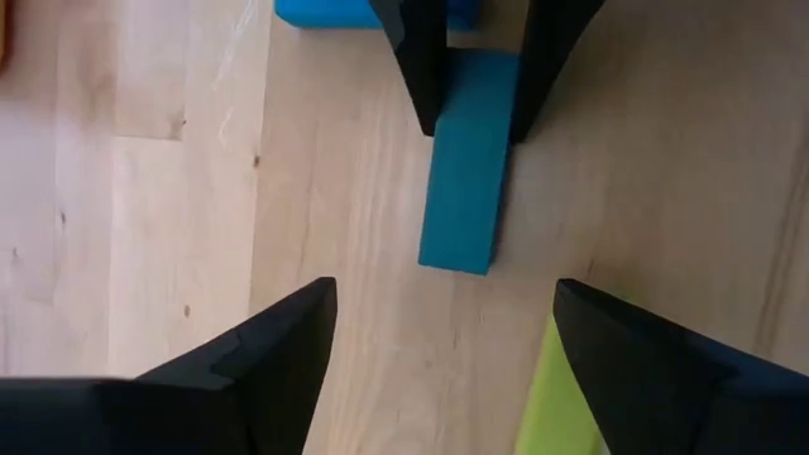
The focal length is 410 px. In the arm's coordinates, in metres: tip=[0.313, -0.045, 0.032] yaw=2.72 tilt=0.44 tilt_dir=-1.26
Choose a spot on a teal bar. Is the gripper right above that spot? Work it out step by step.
Teal bar: at (467, 190)
Where the gripper would land: (471, 280)
Offset right in the picture ~ 0.001 m
Offset up in the picture ~ 0.032 m
Picture right, in the arm's axes = (cos(yaw), sin(yaw)) = (cos(2.72), sin(2.72)) = (-0.912, 0.409)
Picture up, in the arm's axes = (-sin(yaw), cos(yaw)) = (-0.409, -0.912)
Move = offset right * picture right + offset up * picture up = 0.001 * (-0.912, 0.409) + 0.032 * (-0.409, -0.912) = (-0.014, -0.029) m
New position = tip + move = (0.313, -0.045) + (-0.014, -0.029) = (0.299, -0.074) m
Distance to move = sqrt((-0.014)**2 + (-0.029)**2) = 0.032 m
Lined up (within 0.02 m)? 0.032 >= 0.02, so no
